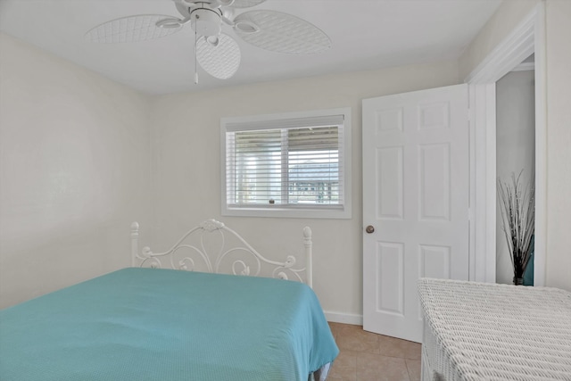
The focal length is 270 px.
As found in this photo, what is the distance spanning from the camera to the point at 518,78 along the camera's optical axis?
217 centimetres

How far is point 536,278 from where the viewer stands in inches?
45.8

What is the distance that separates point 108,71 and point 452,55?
3.01m

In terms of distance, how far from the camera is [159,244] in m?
3.11

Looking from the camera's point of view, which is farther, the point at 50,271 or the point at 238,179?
the point at 238,179

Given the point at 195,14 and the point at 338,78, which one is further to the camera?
the point at 338,78

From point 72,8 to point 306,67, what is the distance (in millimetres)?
1655

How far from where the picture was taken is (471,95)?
6.61 feet

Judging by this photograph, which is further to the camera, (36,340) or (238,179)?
(238,179)

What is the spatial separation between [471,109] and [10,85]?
329cm

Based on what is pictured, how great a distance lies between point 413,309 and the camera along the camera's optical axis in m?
2.21

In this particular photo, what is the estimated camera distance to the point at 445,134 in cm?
209

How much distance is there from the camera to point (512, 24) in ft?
4.77

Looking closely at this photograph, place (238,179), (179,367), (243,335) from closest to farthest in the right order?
(179,367) < (243,335) < (238,179)

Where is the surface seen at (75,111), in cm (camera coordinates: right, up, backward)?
(-179, 67, -229)

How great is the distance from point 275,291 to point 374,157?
1447mm

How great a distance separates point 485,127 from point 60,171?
10.9 feet

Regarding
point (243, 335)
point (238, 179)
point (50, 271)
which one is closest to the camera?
point (243, 335)

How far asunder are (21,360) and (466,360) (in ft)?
4.56

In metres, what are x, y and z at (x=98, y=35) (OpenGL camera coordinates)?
(-0.82, 0.68, -1.18)

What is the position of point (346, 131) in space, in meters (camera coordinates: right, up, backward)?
(0.57, 0.55, -2.51)

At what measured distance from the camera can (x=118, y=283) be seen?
1711 mm

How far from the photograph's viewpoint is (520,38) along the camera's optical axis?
55.0 inches
